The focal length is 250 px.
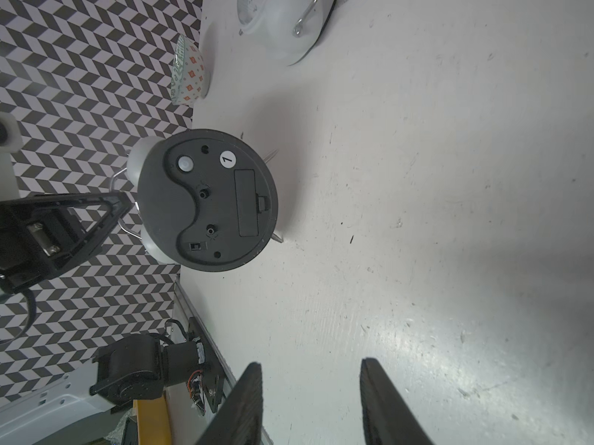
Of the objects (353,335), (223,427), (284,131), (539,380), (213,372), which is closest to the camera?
(223,427)

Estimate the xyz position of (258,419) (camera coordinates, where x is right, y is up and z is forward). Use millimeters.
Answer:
(-13, -62, 81)

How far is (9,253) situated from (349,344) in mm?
293

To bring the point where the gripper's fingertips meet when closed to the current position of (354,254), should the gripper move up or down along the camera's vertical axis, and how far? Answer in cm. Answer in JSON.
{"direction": "up", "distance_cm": 3.2}

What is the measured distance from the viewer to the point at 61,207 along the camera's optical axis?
0.756ft

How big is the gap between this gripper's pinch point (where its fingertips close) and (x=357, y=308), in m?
0.094

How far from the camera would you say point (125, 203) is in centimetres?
25.1

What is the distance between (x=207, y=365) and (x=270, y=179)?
32.4 centimetres

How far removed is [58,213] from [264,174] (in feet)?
0.663

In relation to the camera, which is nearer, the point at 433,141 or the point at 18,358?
the point at 433,141

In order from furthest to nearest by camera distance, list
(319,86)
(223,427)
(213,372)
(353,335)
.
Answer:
(213,372), (319,86), (353,335), (223,427)

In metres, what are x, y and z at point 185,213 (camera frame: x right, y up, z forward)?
(-0.091, 0.006, 0.202)

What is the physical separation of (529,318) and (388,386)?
7.8cm

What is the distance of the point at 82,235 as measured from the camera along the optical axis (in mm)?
243

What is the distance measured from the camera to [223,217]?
21.0 centimetres

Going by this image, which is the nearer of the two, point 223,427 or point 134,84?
point 223,427

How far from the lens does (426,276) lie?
0.141m

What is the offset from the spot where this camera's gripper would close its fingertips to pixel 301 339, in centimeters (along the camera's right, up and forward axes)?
(0.5, -4.5, 12.8)

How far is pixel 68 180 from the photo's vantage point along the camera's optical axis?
0.514m

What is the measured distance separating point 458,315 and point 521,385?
3.3 centimetres

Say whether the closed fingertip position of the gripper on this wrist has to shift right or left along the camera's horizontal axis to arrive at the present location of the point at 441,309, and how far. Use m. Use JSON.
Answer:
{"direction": "right", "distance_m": 0.078}

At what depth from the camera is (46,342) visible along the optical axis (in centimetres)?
54.5

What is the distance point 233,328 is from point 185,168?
8.67 inches

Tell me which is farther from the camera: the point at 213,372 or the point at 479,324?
the point at 213,372

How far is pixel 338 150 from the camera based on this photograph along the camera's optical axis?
0.203 m

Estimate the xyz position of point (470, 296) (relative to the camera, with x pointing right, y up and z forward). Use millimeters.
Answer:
(86, -35, 124)

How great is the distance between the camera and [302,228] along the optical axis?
231mm
